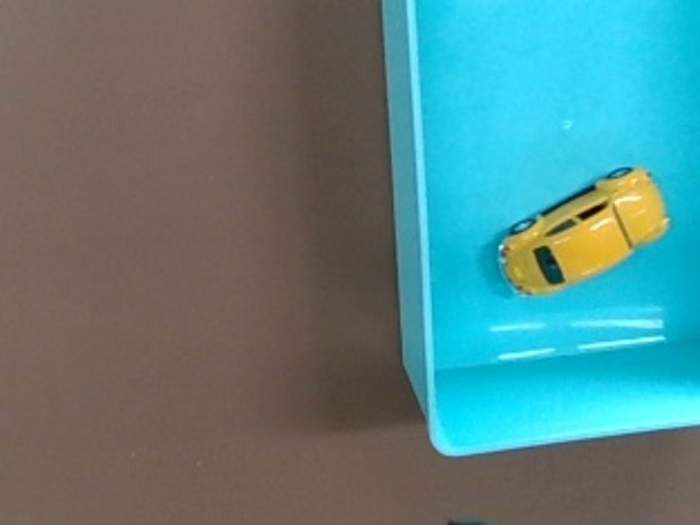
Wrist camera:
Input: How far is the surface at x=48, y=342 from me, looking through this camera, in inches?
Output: Approximately 20.8 inches.
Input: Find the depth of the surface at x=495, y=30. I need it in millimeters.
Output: I'd estimate 531 millimeters.
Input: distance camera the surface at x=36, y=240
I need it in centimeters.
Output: About 51.2 centimeters.
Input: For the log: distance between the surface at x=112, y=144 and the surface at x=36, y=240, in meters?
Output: Roughly 0.076 meters in a straight line.
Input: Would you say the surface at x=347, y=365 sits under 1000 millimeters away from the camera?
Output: yes
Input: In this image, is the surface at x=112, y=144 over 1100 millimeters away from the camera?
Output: no
